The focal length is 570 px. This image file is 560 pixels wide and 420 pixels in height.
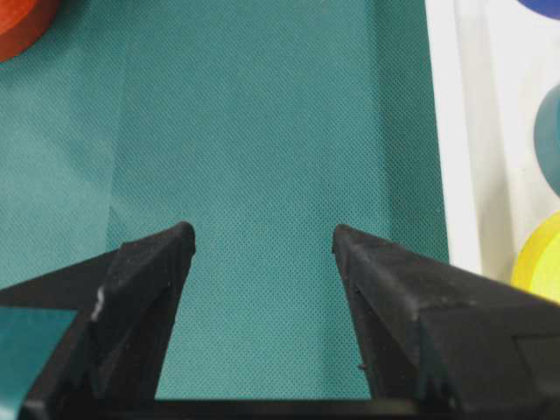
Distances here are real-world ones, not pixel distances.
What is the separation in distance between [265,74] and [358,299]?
0.144 metres

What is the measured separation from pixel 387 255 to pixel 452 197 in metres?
0.084

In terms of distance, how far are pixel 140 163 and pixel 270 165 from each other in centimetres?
5.5

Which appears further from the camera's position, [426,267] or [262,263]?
[262,263]

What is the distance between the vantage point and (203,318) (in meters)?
0.231

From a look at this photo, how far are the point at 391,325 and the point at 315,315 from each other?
129mm

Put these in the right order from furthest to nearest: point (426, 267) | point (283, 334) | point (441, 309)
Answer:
point (283, 334) > point (426, 267) > point (441, 309)

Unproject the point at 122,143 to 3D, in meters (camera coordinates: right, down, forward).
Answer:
(-0.065, -0.032, 0.243)

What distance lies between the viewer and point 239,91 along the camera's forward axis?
0.815ft

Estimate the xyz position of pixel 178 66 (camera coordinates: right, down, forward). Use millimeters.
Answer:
(-43, -67, 249)

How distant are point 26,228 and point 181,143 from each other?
0.073 m

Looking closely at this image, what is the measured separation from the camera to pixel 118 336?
3.86 inches

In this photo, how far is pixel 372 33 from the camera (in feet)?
0.834

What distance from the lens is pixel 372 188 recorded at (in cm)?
24.2

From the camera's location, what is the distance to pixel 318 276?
0.235 metres

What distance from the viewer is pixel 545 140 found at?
0.230 meters

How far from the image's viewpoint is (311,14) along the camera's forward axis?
0.255 m

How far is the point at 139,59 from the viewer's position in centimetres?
25.0

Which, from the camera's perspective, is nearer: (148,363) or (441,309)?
(441,309)

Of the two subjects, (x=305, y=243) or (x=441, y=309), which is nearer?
(x=441, y=309)

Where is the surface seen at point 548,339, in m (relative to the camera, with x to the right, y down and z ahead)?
(0.039, 0.017, 0.080)

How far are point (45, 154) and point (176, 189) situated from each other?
2.28 inches

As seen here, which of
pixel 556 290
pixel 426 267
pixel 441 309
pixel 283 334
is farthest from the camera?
pixel 283 334
